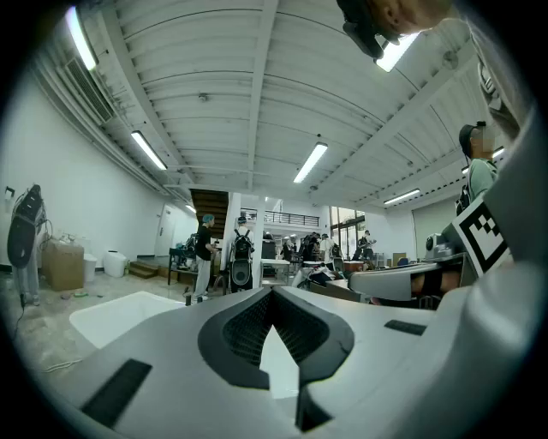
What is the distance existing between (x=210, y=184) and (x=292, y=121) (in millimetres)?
2710

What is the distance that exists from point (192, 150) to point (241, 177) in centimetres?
139.1

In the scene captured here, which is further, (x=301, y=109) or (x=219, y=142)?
(x=219, y=142)

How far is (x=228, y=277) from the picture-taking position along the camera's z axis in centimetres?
302.4

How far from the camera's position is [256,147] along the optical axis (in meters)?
2.219

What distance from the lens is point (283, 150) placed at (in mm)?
2243

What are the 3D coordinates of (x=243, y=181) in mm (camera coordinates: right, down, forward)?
(-817, -1033, 3485)

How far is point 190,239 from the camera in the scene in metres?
2.626

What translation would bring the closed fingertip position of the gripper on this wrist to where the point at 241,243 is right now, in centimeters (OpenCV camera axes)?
(-57.5, 40.8, 212.9)

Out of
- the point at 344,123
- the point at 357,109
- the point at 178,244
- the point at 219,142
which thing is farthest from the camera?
the point at 178,244

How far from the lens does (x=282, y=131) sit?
1811mm

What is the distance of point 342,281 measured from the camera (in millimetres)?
1191

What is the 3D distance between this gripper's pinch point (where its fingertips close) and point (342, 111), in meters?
2.120

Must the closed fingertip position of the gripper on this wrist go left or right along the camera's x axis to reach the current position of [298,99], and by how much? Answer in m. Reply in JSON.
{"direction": "right", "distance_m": 0.314}

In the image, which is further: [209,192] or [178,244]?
[209,192]

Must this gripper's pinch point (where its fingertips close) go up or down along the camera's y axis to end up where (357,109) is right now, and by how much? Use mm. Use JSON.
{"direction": "up", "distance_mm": 1480}

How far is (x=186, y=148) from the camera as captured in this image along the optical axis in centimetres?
216.6

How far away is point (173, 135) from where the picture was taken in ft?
5.766

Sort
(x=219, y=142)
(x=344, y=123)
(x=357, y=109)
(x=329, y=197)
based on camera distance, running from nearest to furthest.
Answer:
(x=357, y=109), (x=344, y=123), (x=219, y=142), (x=329, y=197)

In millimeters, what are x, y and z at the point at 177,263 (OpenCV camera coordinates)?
(-2632, 1262, 2984)

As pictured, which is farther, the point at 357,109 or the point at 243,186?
the point at 243,186

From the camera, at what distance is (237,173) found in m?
3.110

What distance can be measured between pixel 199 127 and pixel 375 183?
13.674ft

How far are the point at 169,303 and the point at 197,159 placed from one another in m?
2.863

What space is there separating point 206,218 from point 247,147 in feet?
5.328

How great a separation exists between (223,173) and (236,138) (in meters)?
1.318

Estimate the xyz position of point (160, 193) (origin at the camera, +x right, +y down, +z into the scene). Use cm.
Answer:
(-388.9, -86.1, 359.2)
